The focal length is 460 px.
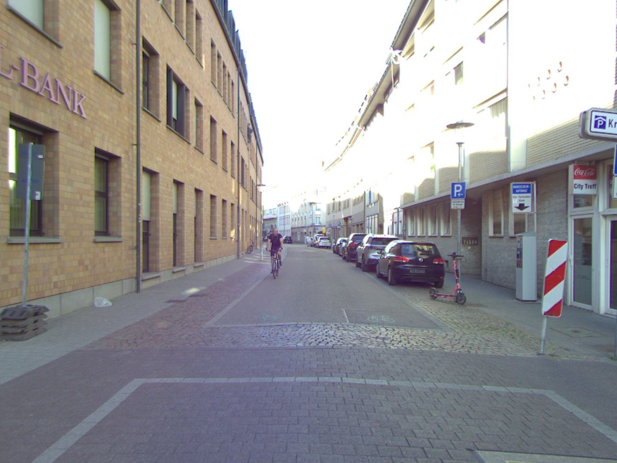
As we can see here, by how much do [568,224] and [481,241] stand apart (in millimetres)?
5923

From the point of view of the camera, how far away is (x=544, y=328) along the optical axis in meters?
8.40

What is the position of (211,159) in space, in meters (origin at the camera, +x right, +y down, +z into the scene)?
(-4.95, -3.52, 23.08)

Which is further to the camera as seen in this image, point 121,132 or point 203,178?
point 203,178

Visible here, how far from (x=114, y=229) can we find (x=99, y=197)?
3.03 ft

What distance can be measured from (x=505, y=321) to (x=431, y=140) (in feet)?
41.2

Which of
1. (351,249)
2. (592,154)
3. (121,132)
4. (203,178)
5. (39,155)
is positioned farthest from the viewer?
(351,249)

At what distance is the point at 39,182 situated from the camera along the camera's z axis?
29.1ft

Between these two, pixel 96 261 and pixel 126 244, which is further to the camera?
pixel 126 244

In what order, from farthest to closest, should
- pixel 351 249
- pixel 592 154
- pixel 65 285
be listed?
pixel 351 249 → pixel 592 154 → pixel 65 285

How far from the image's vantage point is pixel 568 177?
391 inches

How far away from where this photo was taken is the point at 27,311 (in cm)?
689

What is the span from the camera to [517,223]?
13.9 meters

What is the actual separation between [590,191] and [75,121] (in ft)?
36.2

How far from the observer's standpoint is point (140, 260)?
44.2 feet

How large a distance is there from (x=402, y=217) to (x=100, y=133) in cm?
1988

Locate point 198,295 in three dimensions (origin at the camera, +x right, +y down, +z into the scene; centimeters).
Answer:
(-289, 161, 1180)

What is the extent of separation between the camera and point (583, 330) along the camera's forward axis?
26.3 ft

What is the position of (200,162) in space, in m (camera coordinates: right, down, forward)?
(-4.99, -3.05, 20.87)

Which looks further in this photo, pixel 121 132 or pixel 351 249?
pixel 351 249

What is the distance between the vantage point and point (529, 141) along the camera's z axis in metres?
12.1

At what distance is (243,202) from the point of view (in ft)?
123

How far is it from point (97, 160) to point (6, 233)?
444 centimetres
